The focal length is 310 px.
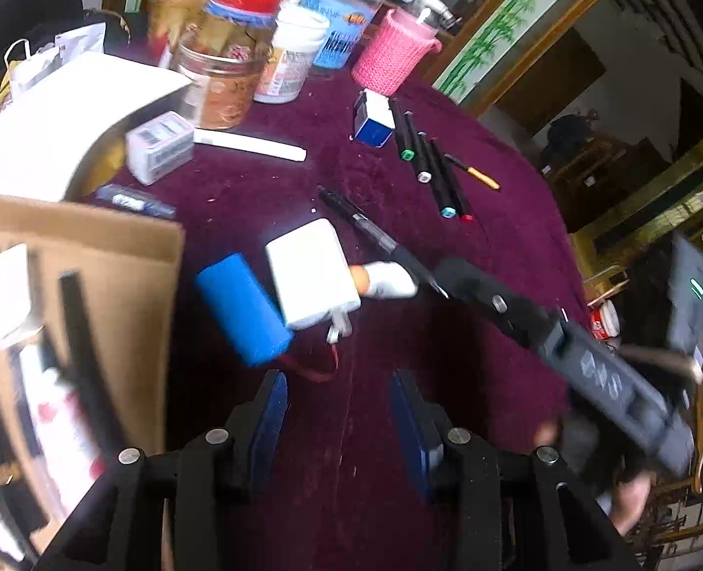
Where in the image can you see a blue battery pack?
[240,307]

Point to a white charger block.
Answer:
[310, 270]

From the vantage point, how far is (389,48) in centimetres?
33.1

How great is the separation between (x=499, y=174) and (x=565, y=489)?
0.549m

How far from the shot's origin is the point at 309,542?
0.138m

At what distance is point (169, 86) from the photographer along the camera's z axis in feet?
0.536

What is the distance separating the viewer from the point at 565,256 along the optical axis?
50.6cm

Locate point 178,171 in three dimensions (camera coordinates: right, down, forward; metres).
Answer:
(-0.136, -0.093, 0.205)

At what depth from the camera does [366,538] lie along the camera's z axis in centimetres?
15.3

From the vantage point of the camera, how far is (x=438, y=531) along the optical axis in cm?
17.5

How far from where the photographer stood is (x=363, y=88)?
392 mm

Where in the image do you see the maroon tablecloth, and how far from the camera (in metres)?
[492, 231], 0.381 metres

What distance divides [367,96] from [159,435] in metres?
0.385

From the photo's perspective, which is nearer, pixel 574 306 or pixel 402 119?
pixel 402 119

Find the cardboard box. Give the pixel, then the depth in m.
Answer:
(119, 250), 0.145 m

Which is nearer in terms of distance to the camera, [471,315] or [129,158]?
[129,158]

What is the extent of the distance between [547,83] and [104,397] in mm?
5017

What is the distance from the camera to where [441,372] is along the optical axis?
9.43 inches

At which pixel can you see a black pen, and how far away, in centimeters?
(367,225), 24.0 centimeters

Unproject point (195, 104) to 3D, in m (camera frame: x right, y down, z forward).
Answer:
(-0.126, -0.152, 0.198)

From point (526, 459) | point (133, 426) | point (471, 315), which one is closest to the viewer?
point (526, 459)

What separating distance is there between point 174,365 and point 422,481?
14.9 cm

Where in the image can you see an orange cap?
[360,280]
